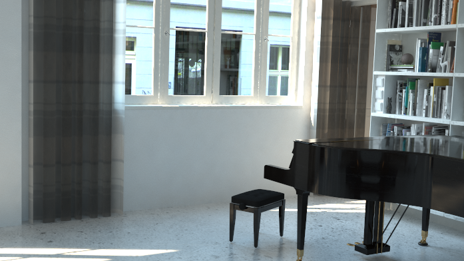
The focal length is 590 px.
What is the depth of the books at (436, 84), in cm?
485.2
